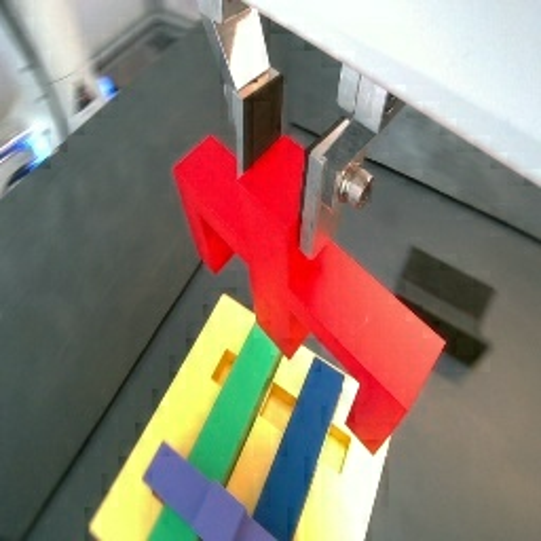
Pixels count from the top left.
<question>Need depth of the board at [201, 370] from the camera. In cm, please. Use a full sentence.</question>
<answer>The z-distance from the camera to the board at [201, 370] is 38.0 cm.</answer>
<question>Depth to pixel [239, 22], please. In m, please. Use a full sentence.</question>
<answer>In this image, the depth of pixel [239, 22] is roughly 0.125 m.</answer>
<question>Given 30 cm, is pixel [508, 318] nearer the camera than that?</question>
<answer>nope</answer>
